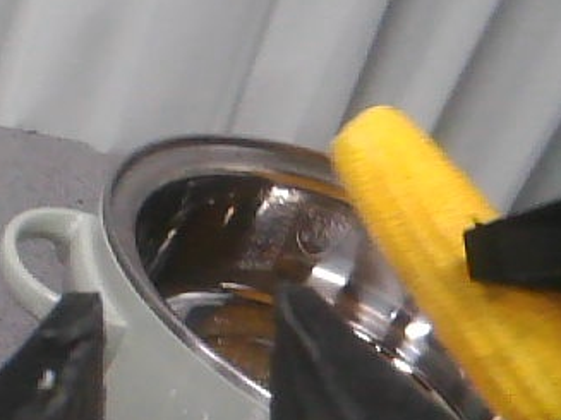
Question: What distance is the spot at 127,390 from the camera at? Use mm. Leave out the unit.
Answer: 297

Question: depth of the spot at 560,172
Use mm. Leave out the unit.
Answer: 882

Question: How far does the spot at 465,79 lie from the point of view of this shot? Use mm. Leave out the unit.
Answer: 794

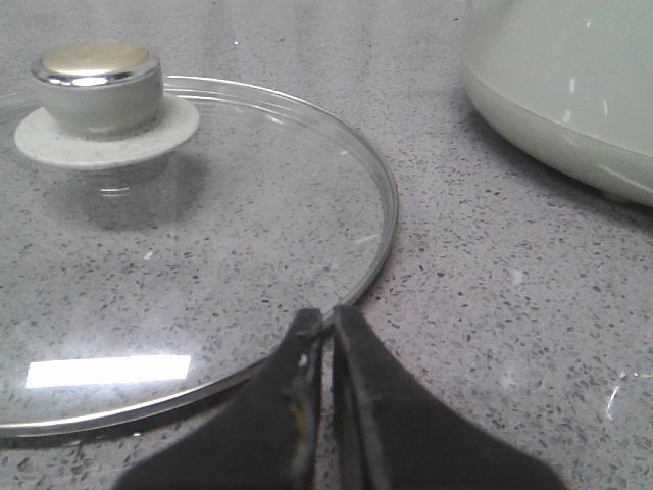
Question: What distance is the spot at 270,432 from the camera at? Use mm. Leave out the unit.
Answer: 63

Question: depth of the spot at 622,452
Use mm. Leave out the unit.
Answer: 145

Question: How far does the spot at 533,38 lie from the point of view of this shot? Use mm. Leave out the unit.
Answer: 233

